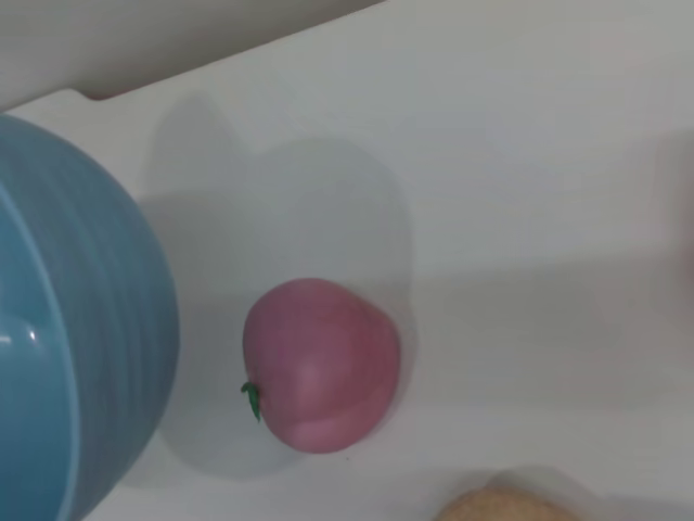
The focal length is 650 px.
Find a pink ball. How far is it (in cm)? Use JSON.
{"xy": [320, 364], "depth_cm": 22.2}
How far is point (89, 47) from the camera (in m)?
0.431
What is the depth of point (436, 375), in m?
0.254
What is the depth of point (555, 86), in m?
0.262
